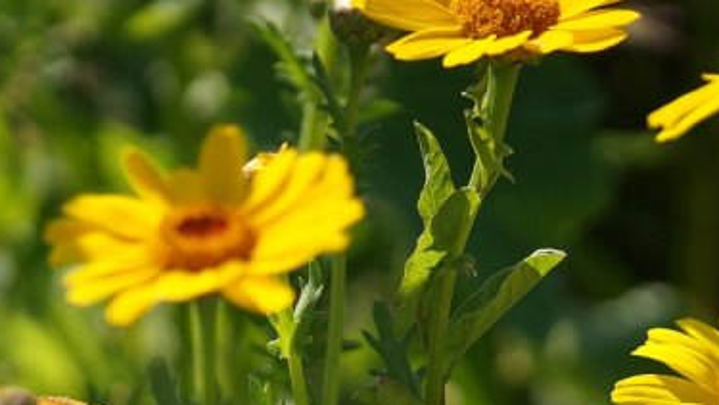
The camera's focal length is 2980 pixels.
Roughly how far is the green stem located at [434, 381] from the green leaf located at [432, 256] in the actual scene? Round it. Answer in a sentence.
It's about 2 centimetres.

